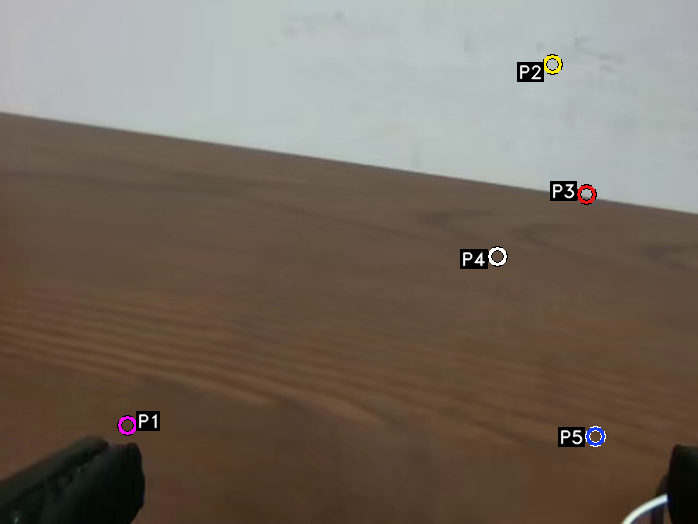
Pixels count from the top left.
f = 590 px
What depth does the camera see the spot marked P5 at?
Looks like 31.8 cm.
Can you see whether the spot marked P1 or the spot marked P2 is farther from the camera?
It's the spot marked P2.
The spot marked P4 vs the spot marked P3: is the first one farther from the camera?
No
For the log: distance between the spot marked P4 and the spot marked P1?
Somewhere around 30.2 cm.
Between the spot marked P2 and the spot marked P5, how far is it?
approx 36.3 cm
